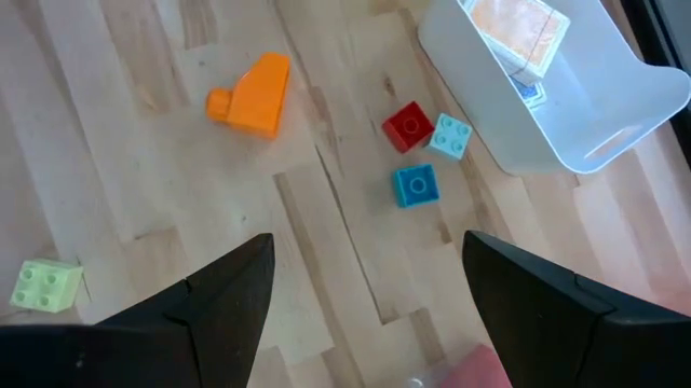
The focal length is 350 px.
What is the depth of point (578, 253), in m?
0.336
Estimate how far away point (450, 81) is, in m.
0.322
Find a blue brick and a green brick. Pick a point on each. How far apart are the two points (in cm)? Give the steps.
Blue brick: at (416, 188), depth ≈ 30.1 cm
Green brick: at (49, 279), depth ≈ 25.1 cm
Difference across the image ≈ 28.3 cm
Depth difference = 30.1 − 25.1 = 5.0 cm
Total distance = √(difference across the image² + depth difference²) = √(28.3² + 5.0²) = 28.7 cm
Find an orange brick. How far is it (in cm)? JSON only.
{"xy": [248, 107], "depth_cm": 27.5}
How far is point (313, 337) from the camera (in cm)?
29.5
